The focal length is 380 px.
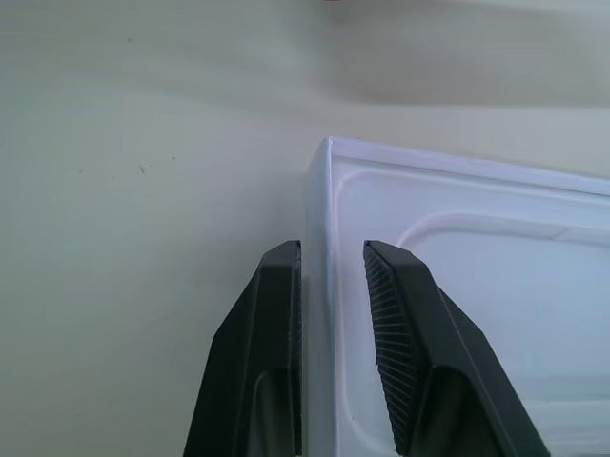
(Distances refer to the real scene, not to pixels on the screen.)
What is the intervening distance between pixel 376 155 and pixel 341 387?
70 mm

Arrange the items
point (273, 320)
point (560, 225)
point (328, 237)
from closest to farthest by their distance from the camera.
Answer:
point (273, 320) < point (328, 237) < point (560, 225)

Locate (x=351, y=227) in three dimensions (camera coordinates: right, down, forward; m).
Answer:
(0.016, 0.000, 0.115)

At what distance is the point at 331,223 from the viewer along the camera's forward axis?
0.102 m

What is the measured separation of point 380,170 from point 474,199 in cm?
3.6

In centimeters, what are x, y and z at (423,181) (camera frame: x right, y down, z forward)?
(4.2, -1.6, 12.8)

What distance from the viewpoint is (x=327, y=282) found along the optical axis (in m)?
0.097

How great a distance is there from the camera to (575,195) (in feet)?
0.464

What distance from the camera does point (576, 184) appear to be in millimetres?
143

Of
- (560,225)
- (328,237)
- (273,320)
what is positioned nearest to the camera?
(273,320)

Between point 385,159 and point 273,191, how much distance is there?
0.126ft

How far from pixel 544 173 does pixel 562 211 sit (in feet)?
0.052

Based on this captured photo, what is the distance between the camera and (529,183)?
13.8 centimetres

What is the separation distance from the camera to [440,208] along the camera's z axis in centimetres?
12.7

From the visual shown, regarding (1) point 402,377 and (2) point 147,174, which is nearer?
(1) point 402,377

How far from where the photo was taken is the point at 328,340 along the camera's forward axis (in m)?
0.093

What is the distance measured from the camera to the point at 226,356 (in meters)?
0.063

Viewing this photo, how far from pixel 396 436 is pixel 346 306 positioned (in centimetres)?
3.7

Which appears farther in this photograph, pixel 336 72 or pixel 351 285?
pixel 336 72

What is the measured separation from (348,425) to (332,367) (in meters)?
0.018

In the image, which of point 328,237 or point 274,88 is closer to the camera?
point 328,237

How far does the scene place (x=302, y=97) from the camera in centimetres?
14.6

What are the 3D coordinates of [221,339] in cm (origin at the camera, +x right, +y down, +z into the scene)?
(-1.4, 1.9, 6.5)
